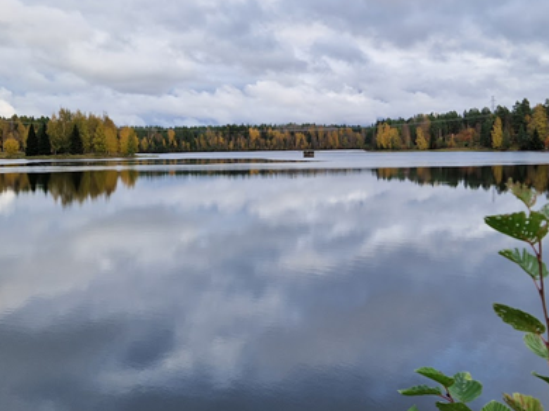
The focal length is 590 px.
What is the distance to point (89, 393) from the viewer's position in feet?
32.9

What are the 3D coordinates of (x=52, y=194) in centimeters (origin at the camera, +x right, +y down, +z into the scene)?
(-1477, -78, 4145)

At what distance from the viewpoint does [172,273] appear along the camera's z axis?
17943 millimetres

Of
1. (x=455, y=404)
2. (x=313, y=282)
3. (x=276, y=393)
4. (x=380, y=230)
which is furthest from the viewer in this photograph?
(x=380, y=230)

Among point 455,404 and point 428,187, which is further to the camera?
point 428,187

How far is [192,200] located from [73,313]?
2296cm

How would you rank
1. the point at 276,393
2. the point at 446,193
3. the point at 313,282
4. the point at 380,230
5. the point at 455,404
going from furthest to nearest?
the point at 446,193 → the point at 380,230 → the point at 313,282 → the point at 276,393 → the point at 455,404

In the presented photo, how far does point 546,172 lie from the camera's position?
50.8 metres

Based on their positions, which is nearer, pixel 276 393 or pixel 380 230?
pixel 276 393

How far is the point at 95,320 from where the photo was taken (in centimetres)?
1391

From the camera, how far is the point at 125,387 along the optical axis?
33.4 feet

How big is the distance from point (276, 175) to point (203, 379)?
53.2 meters

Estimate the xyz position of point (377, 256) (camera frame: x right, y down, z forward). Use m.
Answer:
(3.50, 1.71, 19.35)

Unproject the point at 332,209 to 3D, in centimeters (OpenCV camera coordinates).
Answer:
(326, 18, 3161)

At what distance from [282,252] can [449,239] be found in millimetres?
6407

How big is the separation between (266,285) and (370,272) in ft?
10.5

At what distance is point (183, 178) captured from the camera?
60.2 m

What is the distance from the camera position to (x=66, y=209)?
110ft

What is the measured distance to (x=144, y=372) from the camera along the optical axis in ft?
35.5

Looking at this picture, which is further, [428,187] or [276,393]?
[428,187]

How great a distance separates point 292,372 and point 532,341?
9.22 metres

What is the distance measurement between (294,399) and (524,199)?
8.49 meters

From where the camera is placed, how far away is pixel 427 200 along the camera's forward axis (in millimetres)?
33948
